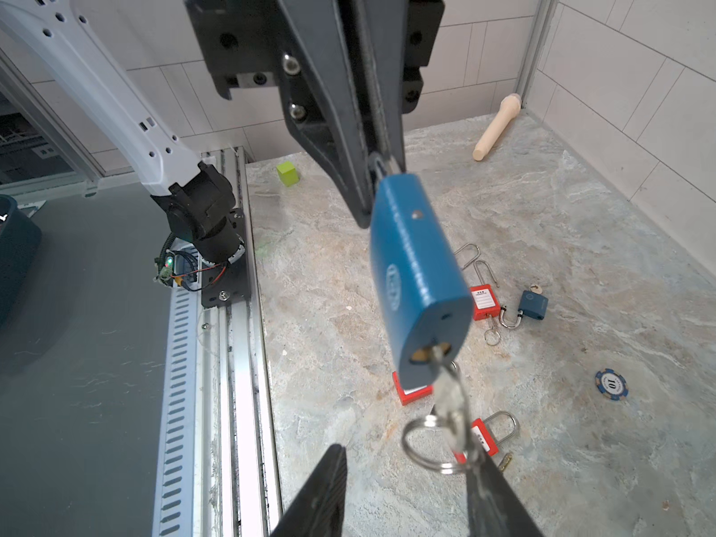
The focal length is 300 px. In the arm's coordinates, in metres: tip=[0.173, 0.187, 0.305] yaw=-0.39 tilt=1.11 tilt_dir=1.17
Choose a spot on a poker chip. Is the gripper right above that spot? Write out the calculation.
Poker chip: pixel (611, 385)
Spot straight below the gripper: (386, 513)
Gap right in the picture: about 0.300 m
Gap up in the picture: about 0.130 m
Picture right, in the arm's axes = (cos(yaw), sin(yaw)) = (cos(-0.39), sin(-0.39)) = (0.925, -0.380)
Picture up, in the arm's axes = (-sin(yaw), cos(yaw)) = (0.380, 0.925)
Move = gap right * picture right + gap up * picture up = 0.300 * (0.925, -0.380) + 0.130 * (0.380, 0.925) = (0.327, 0.006) m
Target = tip + move = (0.173, 0.187) + (0.327, 0.006) = (0.500, 0.193) m
Distance to move = sqrt(0.327^2 + 0.006^2) = 0.327 m
Lined up (within 0.02 m)? 0.327 >= 0.02, so no
